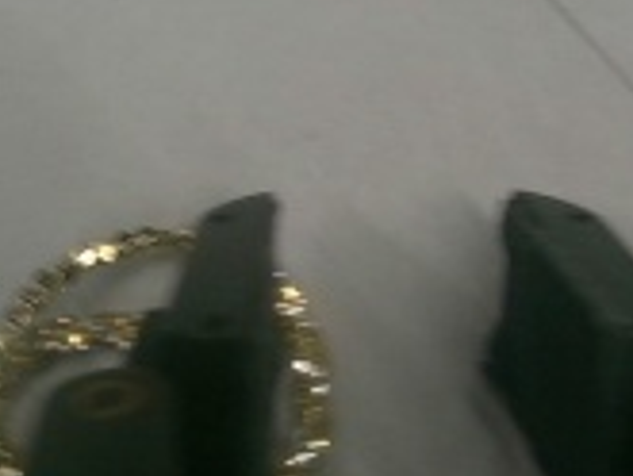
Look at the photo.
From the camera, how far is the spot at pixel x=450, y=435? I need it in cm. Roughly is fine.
Maybe 11 centimetres.
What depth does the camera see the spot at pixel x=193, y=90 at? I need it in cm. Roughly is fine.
The camera is 12 centimetres from the spot at pixel x=193, y=90.
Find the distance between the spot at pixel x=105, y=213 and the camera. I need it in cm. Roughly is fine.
It's 12 centimetres away.
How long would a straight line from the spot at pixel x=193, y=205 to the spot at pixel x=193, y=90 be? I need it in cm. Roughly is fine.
Around 2 centimetres, point to point.
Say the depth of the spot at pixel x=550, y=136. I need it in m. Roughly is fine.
Estimated at 0.12 metres.
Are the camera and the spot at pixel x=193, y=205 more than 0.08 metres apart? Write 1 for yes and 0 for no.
1
